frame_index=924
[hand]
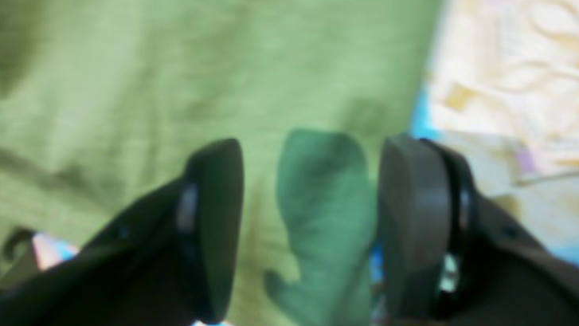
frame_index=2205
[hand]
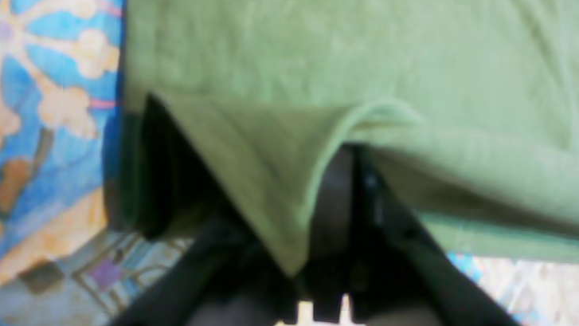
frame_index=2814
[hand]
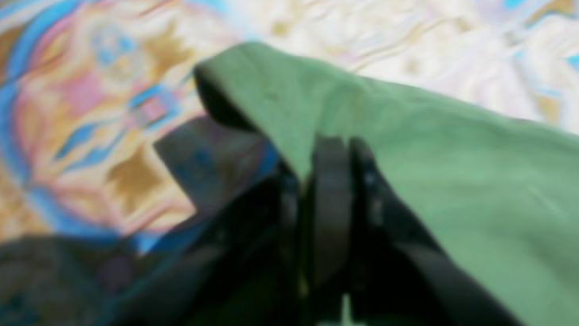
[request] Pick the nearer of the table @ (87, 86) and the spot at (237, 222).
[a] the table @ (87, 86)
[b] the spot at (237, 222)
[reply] [b]
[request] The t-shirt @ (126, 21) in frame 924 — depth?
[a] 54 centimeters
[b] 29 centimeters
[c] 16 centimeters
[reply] [c]
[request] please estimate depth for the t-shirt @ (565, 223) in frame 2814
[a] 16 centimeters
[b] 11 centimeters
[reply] [a]
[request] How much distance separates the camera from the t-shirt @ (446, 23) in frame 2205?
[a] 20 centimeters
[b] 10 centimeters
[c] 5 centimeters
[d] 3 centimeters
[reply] [a]
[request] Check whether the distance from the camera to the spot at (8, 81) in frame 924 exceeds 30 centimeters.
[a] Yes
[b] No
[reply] [b]
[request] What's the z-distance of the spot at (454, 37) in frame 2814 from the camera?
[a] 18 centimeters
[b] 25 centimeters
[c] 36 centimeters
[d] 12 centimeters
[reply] [a]
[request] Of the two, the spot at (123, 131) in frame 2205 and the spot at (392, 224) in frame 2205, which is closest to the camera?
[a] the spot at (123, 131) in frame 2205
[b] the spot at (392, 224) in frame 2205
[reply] [b]
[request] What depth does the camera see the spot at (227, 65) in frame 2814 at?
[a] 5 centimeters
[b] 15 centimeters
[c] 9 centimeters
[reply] [b]
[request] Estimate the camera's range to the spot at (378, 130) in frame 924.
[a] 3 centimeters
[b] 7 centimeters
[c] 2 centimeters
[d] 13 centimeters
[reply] [d]
